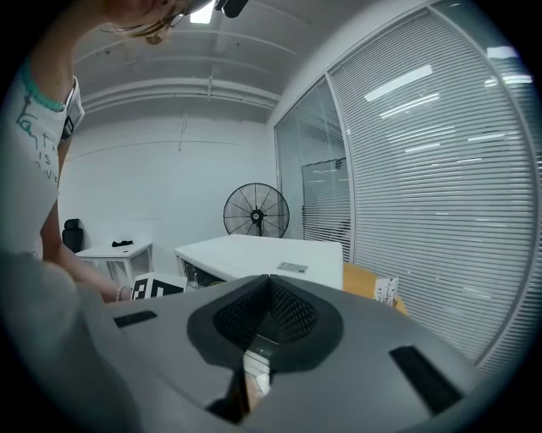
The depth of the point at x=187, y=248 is 32.7 centimetres.
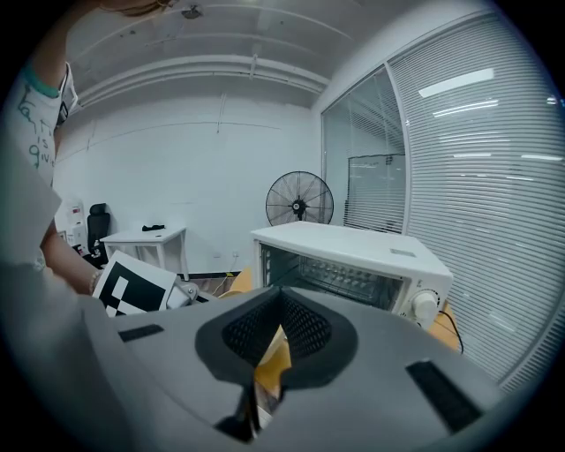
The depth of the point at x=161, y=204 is 133.2 centimetres.
